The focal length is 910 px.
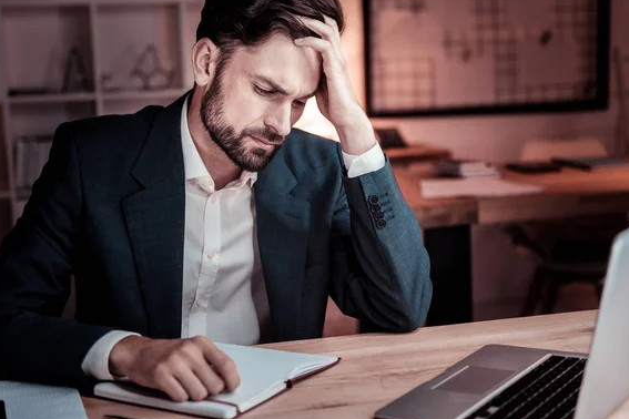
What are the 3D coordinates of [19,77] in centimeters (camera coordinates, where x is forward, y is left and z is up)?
(497, 162, 73)

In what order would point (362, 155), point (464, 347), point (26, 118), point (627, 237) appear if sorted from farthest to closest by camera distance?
point (26, 118) > point (362, 155) > point (464, 347) > point (627, 237)

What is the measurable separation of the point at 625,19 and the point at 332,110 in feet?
14.6

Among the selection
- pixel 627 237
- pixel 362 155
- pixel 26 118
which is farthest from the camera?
pixel 26 118

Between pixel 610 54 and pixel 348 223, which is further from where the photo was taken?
pixel 610 54

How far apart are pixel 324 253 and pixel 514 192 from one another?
147 centimetres

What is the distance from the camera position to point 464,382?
1277 millimetres

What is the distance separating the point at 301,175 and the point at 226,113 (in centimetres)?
21

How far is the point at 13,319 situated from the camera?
147cm

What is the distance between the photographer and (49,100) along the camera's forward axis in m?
4.70

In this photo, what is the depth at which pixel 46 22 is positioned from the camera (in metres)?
4.93

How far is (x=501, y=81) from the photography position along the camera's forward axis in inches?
217

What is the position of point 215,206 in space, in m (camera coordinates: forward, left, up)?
(1.83, 0.20, 0.01)

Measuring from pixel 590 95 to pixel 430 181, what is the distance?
2.60 meters

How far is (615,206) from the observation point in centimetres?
322

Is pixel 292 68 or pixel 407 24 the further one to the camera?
pixel 407 24

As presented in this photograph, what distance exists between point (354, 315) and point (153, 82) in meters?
3.56

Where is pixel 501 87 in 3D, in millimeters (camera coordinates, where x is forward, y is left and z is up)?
(5527, -1139, 745)

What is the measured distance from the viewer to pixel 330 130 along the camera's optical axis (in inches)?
177

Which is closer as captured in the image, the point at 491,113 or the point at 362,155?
the point at 362,155

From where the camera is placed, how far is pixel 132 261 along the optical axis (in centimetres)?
172

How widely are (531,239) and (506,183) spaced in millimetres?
757

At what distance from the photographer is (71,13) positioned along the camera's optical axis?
4943mm
